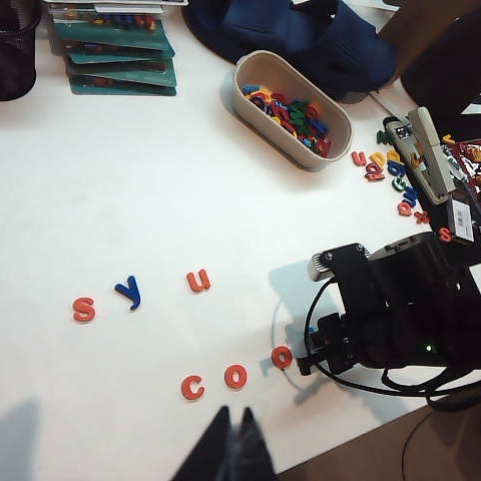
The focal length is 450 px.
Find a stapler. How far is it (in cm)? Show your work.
Location: (414, 134)
Edges: (406, 118), (442, 203)
Size in pixels = √((442 − 406)² + (203 − 118)²) = 92 px
Real size ≈ 16.3 cm
Distance = focal length × real size / size in pixels = 450 × 16.3 / 92 = 79.7 cm
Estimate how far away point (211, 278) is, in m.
0.532
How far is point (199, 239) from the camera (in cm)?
54.5
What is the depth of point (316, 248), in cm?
61.7
